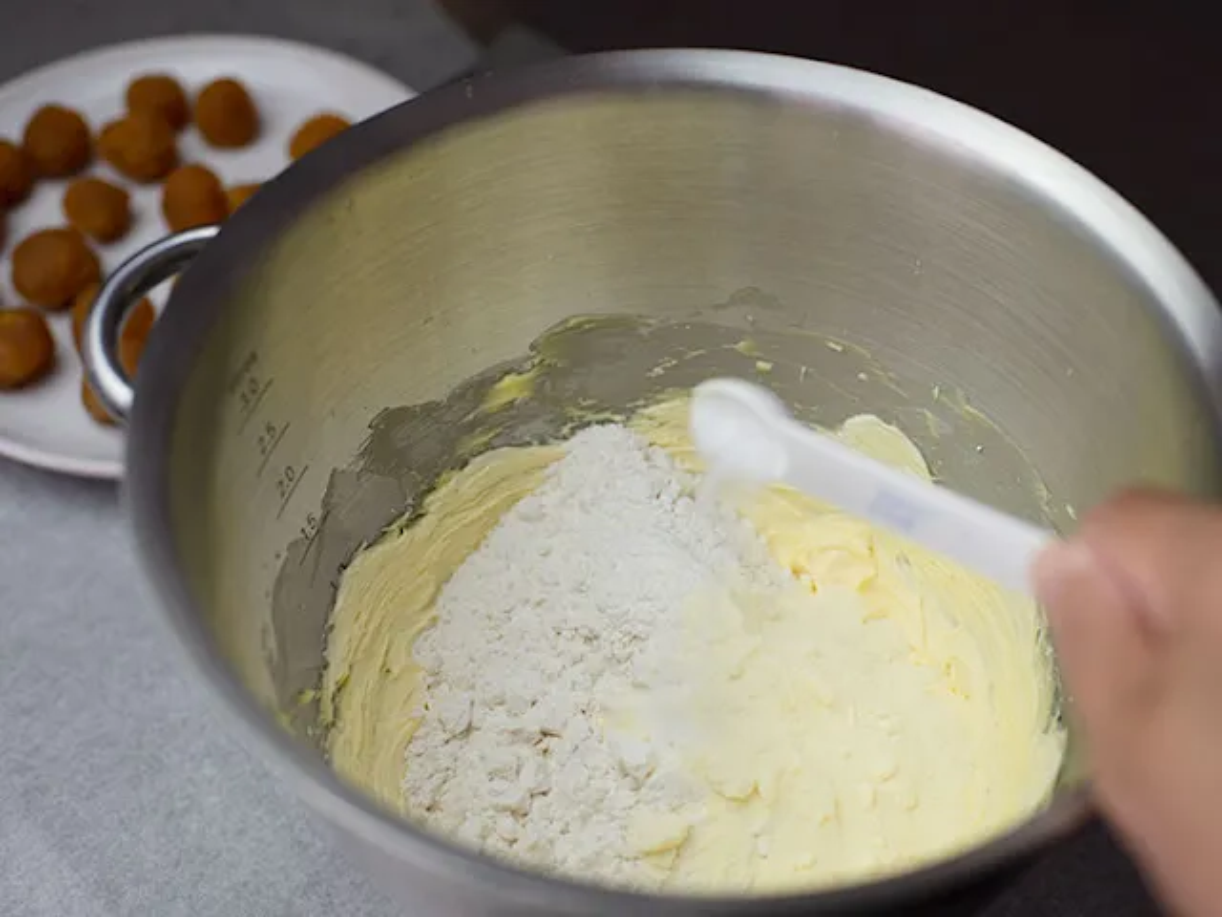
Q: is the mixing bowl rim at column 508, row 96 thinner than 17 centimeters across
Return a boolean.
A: False
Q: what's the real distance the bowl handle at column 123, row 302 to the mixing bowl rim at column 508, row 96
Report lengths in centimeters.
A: It comes to 9.7 centimeters.
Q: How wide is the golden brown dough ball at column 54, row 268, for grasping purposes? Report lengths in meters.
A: It measures about 0.025 meters.
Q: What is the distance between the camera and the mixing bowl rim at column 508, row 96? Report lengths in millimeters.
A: The mixing bowl rim at column 508, row 96 sits about 479 millimeters away.
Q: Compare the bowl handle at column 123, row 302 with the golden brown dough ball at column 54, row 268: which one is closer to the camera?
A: The bowl handle is the nearer one.
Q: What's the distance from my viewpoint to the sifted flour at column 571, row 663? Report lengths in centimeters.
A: I'd estimate 51.0 centimeters.
